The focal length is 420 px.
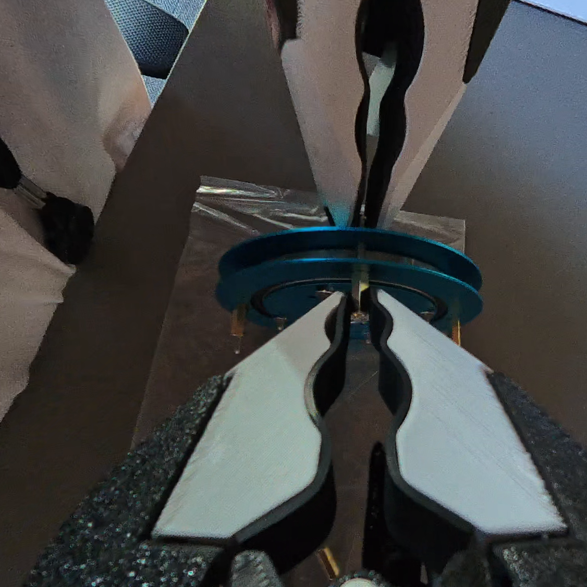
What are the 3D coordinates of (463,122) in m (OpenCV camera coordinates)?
(0.127, -0.124, 0.306)

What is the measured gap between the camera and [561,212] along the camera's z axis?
281mm

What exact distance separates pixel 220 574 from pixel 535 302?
267 mm

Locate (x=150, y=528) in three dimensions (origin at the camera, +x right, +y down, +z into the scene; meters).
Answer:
(-0.021, 0.036, 0.065)

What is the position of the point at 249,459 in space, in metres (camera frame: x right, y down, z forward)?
(-0.007, 0.030, 0.075)

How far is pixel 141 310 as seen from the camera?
261mm

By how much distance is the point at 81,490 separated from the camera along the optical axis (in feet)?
0.749

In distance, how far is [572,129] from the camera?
30.5 centimetres

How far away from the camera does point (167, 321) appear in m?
0.259

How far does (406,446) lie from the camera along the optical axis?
0.072 metres

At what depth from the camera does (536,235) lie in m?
0.276

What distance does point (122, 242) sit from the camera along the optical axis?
276 millimetres

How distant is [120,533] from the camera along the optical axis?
0.214ft
